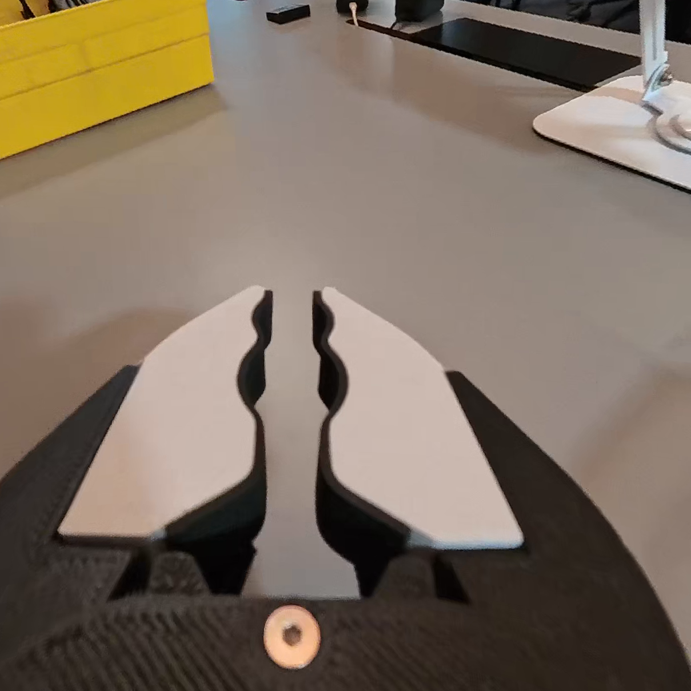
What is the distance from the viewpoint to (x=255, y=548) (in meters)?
0.18

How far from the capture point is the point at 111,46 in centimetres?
39.2

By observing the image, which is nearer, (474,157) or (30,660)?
(30,660)

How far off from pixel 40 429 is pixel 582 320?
0.28 meters

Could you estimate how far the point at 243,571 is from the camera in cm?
17.6

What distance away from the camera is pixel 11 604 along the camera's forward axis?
0.05 m

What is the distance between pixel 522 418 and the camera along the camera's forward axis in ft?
0.72

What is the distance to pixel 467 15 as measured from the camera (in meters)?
0.63

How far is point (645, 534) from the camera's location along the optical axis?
18.9 centimetres

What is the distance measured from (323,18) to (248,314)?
2.433ft

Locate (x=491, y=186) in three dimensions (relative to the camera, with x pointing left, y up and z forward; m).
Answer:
(-0.105, 0.120, 0.347)

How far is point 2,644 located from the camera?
0.05 m

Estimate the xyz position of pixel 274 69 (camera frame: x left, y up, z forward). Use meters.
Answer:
(0.088, 0.337, 0.530)

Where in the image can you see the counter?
(399, 185)

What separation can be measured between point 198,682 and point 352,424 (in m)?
0.04

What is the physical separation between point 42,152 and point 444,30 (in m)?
0.52
